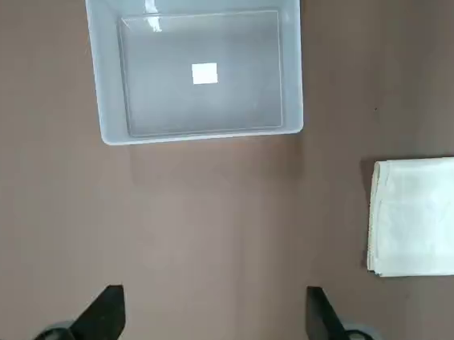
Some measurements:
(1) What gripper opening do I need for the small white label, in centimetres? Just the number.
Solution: 4.5
